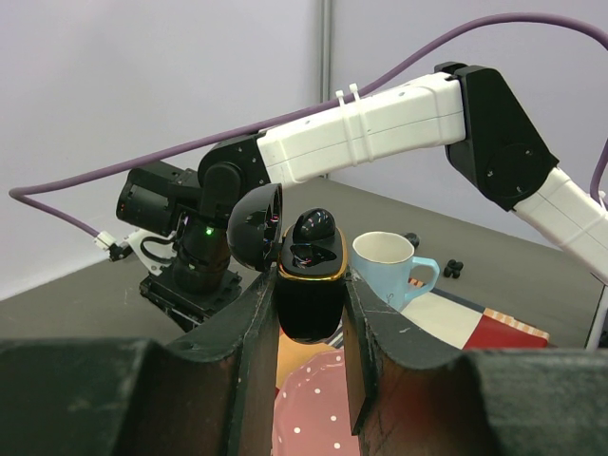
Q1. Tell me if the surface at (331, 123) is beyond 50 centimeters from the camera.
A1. no

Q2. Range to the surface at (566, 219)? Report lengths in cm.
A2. 34.8 centimeters

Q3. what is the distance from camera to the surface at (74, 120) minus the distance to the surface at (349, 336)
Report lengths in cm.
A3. 50.9 centimeters

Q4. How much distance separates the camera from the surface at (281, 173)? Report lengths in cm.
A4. 33.8 centimeters

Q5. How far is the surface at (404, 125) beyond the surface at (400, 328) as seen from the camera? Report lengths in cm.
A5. 23.5 centimeters

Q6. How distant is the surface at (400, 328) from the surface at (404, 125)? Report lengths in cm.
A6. 26.8 centimeters

